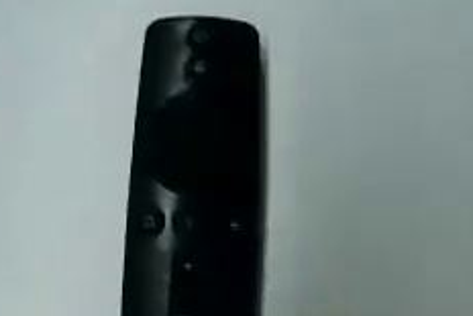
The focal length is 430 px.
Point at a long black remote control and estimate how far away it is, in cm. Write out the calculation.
Position in the image: (194, 239)
Endpoints: (124, 258), (262, 267)
Span in the image = sqrt((262 - 124)^2 + (267 - 258)^2) = 138 px
Real span ≈ 3.8 cm
Depth = focal length * real span / span in the image = 430 * 3.8 / 138 = 11.8 cm
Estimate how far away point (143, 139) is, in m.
0.122
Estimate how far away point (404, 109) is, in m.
0.138
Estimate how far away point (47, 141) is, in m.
0.142
